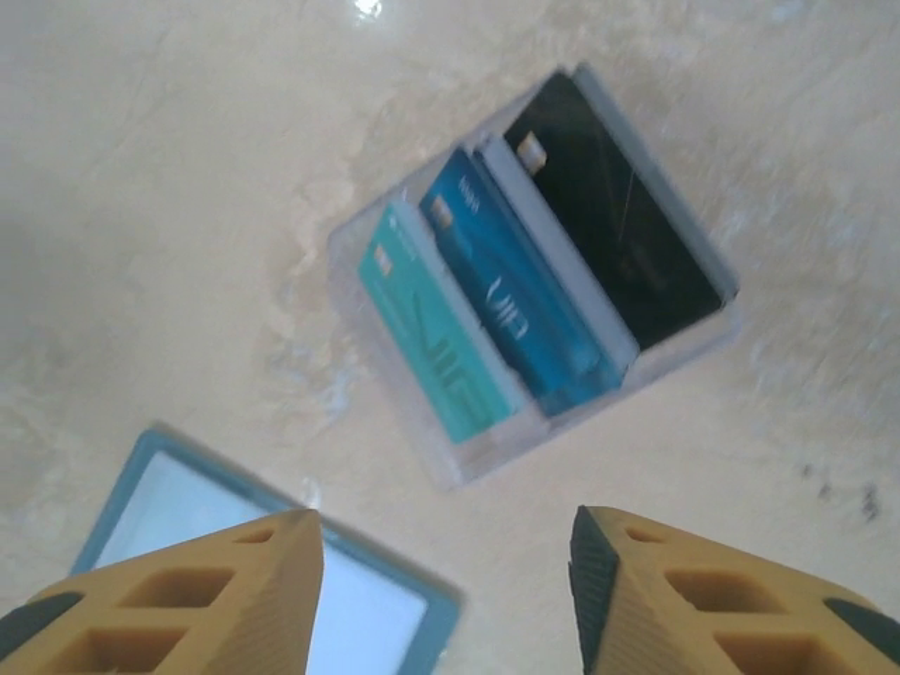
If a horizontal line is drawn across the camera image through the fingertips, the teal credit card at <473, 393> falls above it.
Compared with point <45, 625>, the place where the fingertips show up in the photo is higher.
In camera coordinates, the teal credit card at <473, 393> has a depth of 20 cm.
